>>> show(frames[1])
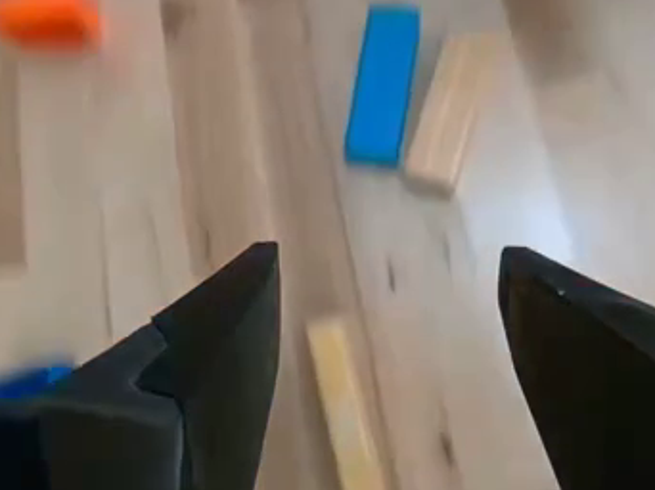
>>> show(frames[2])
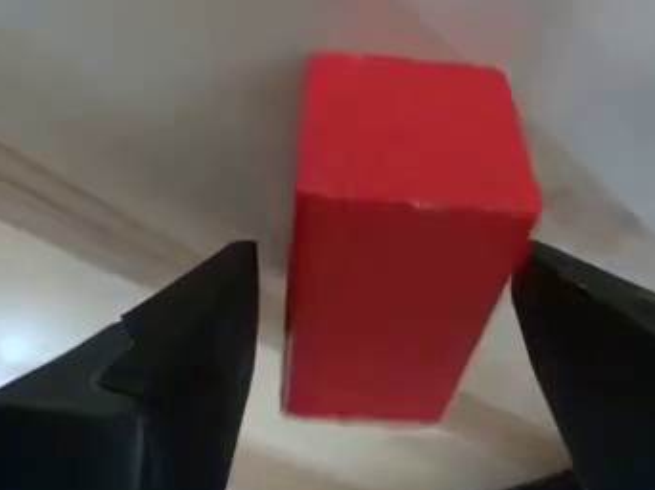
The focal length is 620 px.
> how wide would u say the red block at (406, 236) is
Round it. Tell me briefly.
Something like 3 cm.
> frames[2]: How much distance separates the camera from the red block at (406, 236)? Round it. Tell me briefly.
Depth: 8 cm.
